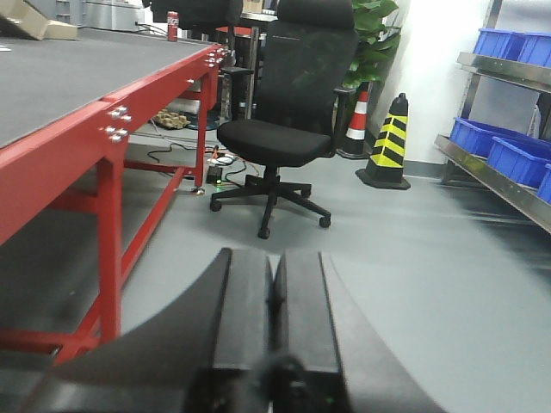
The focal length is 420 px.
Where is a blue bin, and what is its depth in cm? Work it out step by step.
Location: (494, 43)
Edges: (497, 56), (502, 30)
Apparent span = √((502 − 497)² + (56 − 30)²) = 26 px
Real span ≈ 13.9 cm
Depth = focal length × real span / apparent span = 420 × 13.9 / 26 = 224.5 cm
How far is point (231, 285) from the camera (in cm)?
9.2
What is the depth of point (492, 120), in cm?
278.7
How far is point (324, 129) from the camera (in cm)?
215.9
